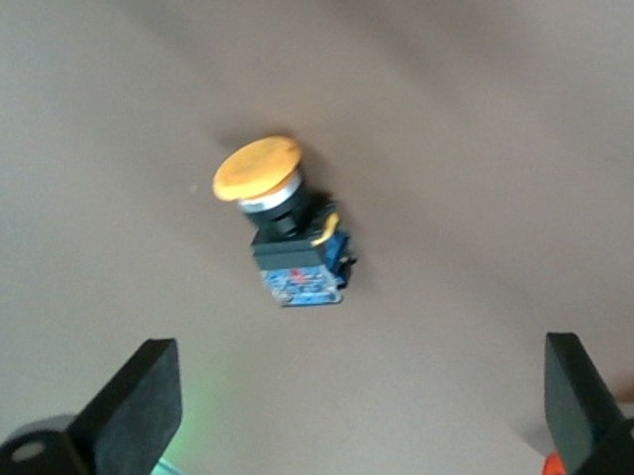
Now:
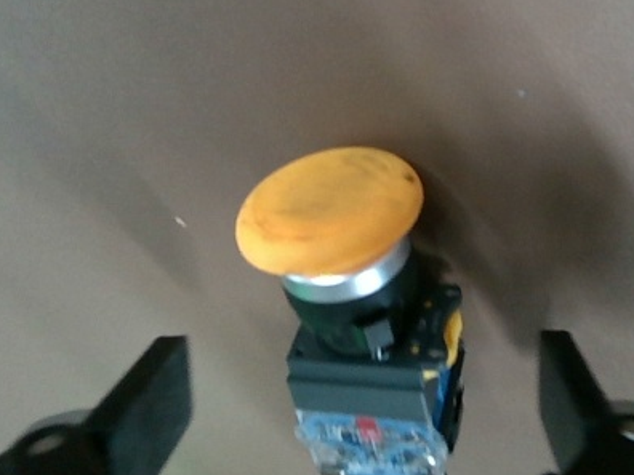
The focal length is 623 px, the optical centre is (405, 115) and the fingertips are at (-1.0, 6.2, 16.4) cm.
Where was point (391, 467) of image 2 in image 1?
[313, 295]
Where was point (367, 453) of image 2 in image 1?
[299, 289]
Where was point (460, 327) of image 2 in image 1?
[336, 220]
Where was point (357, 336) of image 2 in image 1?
[275, 227]
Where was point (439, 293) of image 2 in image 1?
[324, 205]
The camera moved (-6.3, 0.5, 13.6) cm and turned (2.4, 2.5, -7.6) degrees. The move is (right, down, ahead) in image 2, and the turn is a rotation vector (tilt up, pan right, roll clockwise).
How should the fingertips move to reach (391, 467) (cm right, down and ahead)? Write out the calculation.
In image 1: (313, 295)
Lens distortion: small
Without the rotation = (313, 295) rotated by (-2.4, -2.5, 7.6) degrees = (258, 309)
Shift in y = 309 − 467 = -158 px
Pixels from centre = 309 − 115 = 194 px
Depth = (focal length × move down − pixels from centre × move ahead) / shift = (623 × 0.5 − 194 × 13.6) / (-158) = (311.5 − 2638.4) / (-158) = -2326.9 / (-158) = 14.7 cm
Right of the camera = (x − centre x) × depth / focal length = (391 − 405) × 14.7 / 623 = -0.3 cm
Down from the camera = (y − centre y) × depth / focal length = (467 − 115) × 14.7 / 623 = 8.3 cm
From the fingertips = (right, down, depth) − fingertips = (-0.3, 8.3, 14.7) − (-1.0, 6.2, 16.4) = (0.7, 2.1, -1.7) cm
If I closed now, would that point be between the fingertips? no
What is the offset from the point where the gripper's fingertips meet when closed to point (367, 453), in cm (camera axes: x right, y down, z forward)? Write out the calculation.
In image 1: (299, 289)
Lens distortion: small
Without the rotation = (299, 289) rotated by (-2.4, -2.5, 7.6) degrees = (245, 301)
Shift in y = 301 − 453 = -152 px
Pixels from centre = 301 − 115 = 186 px
Depth = (focal length × move down − pixels from centre × move ahead) / shift = (623 × 0.5 − 186 × 13.6) / (-152) = (311.5 − 2529.6) / (-152) = -2218.1 / (-152) = 14.6 cm
Right of the camera = (x − centre x) × depth / focal length = (367 − 405) × 14.6 / 623 = -0.9 cm
Down from the camera = (y − centre y) × depth / focal length = (453 − 115) × 14.6 / 623 = 7.9 cm
From the fingertips = (right, down, depth) − fingertips = (-0.9, 7.9, 14.6) − (-1.0, 6.2, 16.4) = (0.1, 1.7, -1.8) cm
If I closed now, would that point be between the fingertips? maybe
